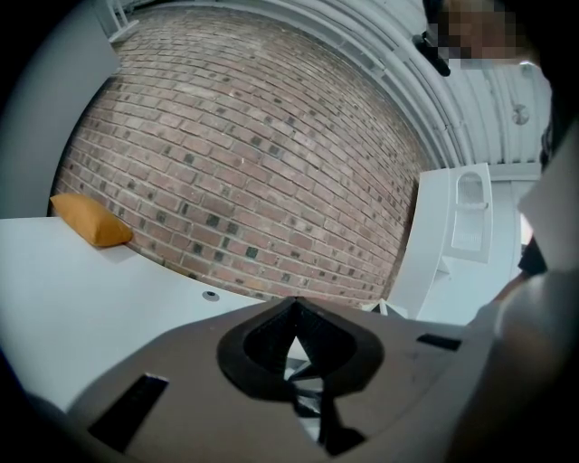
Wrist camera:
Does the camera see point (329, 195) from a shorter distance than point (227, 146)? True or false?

False.

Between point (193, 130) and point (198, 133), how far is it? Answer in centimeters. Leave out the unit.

2.8

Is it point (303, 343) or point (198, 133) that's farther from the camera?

point (198, 133)

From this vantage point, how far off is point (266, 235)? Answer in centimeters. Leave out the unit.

52.4

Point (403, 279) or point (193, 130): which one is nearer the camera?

point (193, 130)

